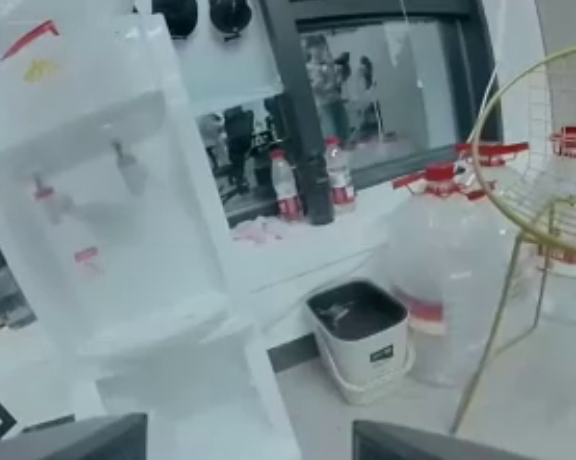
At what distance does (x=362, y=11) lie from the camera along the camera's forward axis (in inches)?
41.89

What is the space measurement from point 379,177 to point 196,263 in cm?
98.5

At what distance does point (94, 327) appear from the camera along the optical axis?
406mm

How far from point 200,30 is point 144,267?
90.6 cm

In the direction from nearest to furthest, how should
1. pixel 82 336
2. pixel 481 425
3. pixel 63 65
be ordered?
1. pixel 63 65
2. pixel 82 336
3. pixel 481 425

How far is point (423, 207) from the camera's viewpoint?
2.250 feet

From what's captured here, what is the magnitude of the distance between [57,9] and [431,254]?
0.781 metres

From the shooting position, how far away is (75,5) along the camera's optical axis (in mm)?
339

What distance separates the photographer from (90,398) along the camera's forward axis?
0.401m

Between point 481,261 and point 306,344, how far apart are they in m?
0.530

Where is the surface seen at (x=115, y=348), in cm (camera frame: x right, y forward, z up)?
(-23.8, 37.6, -16.2)

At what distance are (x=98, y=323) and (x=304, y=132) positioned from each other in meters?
0.868

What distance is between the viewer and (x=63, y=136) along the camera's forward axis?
32.6 centimetres

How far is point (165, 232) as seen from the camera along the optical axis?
418 millimetres

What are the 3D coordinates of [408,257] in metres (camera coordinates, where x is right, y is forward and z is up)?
(0.277, 0.708, -0.058)

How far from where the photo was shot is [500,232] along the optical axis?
62.5 cm

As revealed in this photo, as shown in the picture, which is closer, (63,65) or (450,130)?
(63,65)

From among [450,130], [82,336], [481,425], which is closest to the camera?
[82,336]

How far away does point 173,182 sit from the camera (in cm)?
40.4

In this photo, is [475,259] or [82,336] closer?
[82,336]

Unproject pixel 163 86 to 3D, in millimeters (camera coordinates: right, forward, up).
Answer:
(-149, 358, 181)

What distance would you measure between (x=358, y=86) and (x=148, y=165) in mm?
1122

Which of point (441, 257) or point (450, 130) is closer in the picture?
point (441, 257)
